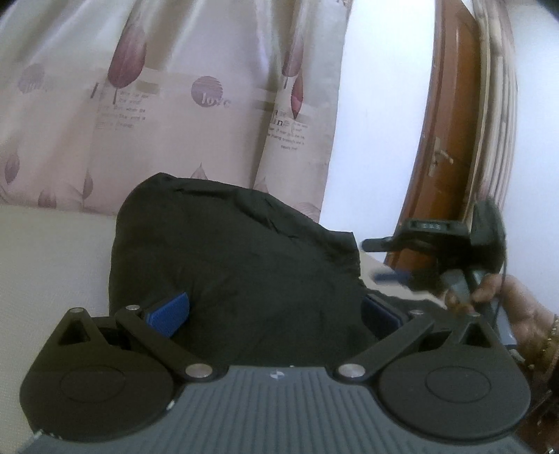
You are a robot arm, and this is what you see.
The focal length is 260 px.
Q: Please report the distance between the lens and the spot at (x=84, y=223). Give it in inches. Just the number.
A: 18.3
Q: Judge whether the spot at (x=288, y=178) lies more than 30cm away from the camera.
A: Yes
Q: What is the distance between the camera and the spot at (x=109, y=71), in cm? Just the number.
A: 38.9
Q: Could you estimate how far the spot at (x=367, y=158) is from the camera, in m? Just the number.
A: 0.842
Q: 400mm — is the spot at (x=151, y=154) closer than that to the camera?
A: No
